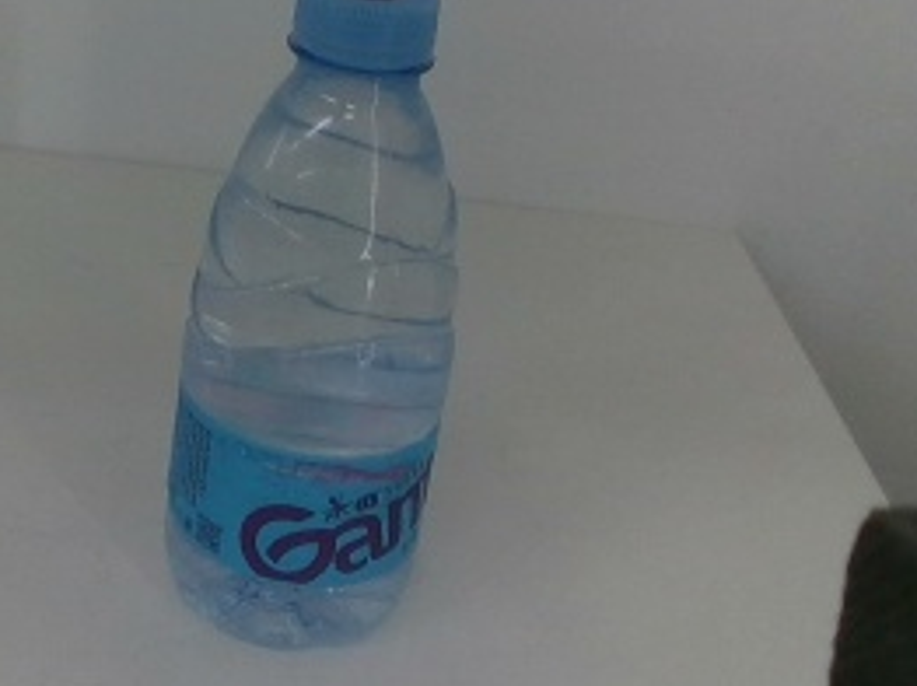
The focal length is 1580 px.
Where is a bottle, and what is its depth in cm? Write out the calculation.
Position in the image: (320, 330)
Endpoints: (194, 293), (451, 325)
Apparent size = √((451 - 194)² + (325 - 293)²) = 259 px
True size ≈ 6.2 cm
Depth = focal length × true size / apparent size = 1580 × 6.2 / 259 = 37.8 cm
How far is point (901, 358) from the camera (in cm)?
68.3
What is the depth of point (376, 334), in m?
0.356
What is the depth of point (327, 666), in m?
0.391
